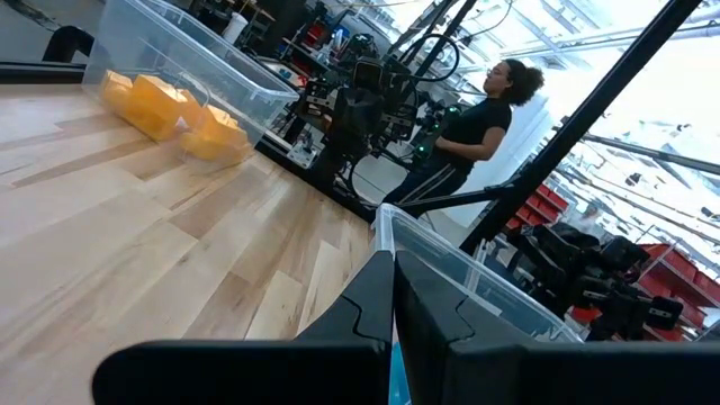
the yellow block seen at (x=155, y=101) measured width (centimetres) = 7
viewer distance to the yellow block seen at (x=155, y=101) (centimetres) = 48
